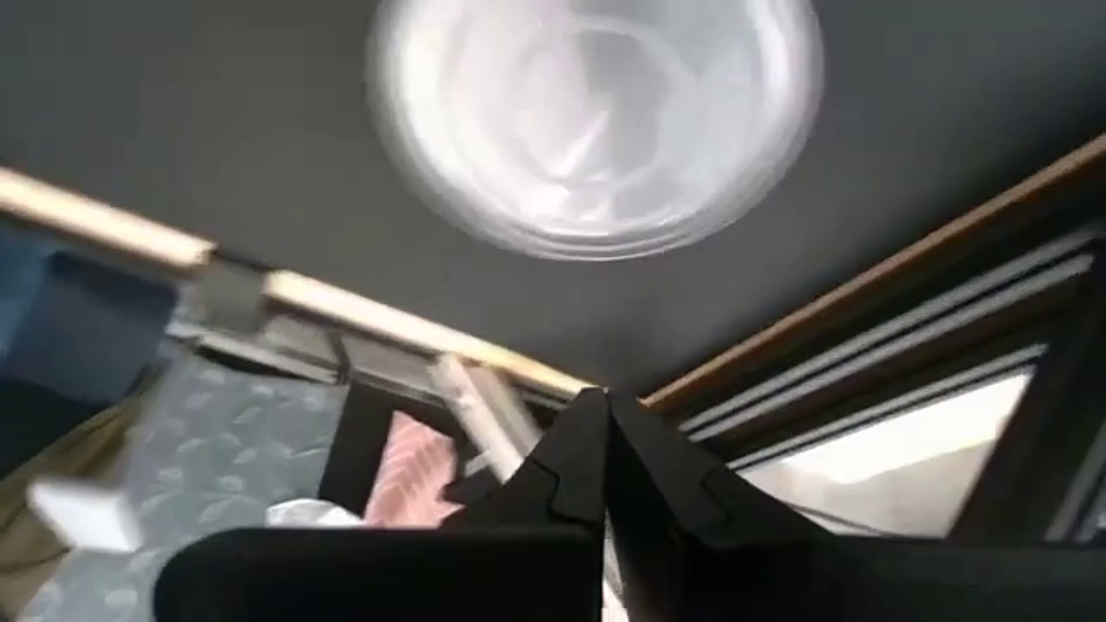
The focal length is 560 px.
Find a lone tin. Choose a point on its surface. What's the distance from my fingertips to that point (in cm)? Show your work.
Where the fingertips would meet: at (607, 409), depth ≈ 10.9 cm
Lone tin: at (597, 113), depth ≈ 15.3 cm
Ahead = object depth - fingertip depth = 15.3 - 10.9 = 4.4 cm
Right of the fingertips ≈ 0.2 cm
Down from the fingertips ≈ -7.4 cm
Total distance = sqrt(ahead^2 + right^2 + down^2) = sqrt(4.4^2 + 0.2^2 + (-7.4)^2) = 8.6 cm
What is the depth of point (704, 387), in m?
0.27
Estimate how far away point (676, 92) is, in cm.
14.7
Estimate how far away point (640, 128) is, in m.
0.16
